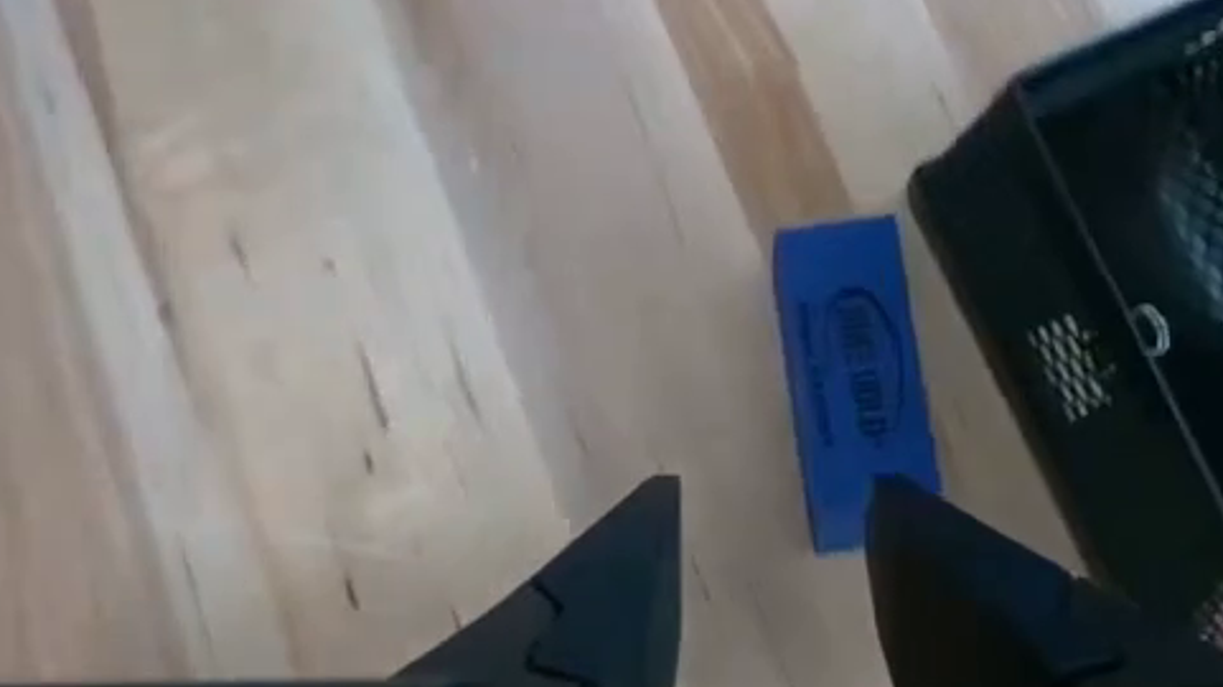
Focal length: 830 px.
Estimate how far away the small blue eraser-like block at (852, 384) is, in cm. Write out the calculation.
True size ≈ 2.0 cm
Edge pixels: (791, 394), (922, 374)
Size in the image = √((922 - 791)² + (394 - 374)²) = 133 px
Depth = focal length · true size / size in the image = 830 · 2.0 / 133 = 12.5 cm
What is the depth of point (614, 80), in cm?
13.6
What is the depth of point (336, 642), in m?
0.121
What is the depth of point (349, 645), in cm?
12.1
